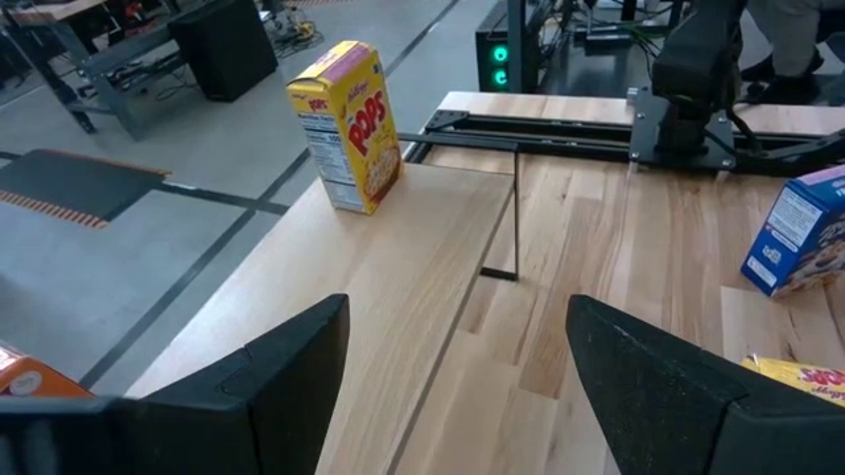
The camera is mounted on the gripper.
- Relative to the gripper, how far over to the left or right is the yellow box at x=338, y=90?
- left by 7.4cm
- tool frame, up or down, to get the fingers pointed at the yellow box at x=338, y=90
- up
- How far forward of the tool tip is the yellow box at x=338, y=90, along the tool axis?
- 23.5cm
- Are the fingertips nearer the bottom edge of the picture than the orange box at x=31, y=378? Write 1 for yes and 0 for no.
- 0
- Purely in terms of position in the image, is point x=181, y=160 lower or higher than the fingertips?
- higher
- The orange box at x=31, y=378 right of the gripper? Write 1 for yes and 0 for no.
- 0
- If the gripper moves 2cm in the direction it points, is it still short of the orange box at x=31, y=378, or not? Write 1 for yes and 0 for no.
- 1
